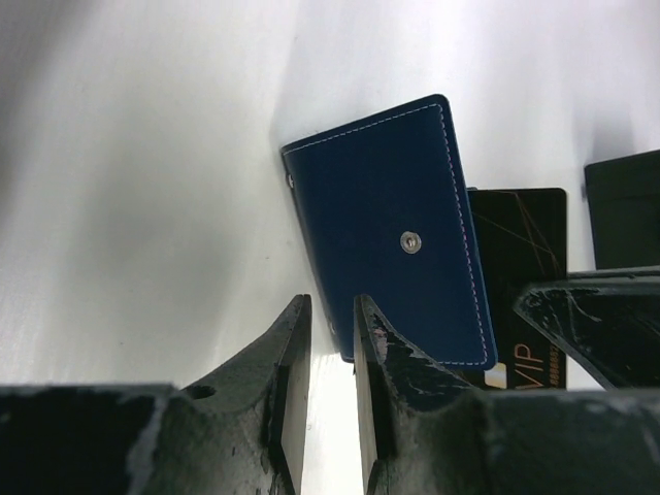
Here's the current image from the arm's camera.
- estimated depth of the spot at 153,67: 178 millimeters.
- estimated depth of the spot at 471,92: 292 millimeters.
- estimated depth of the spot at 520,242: 158 millimeters.
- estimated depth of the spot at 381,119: 173 millimeters.
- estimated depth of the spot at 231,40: 198 millimeters.
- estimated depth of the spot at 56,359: 154 millimeters.
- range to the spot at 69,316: 157 millimeters.
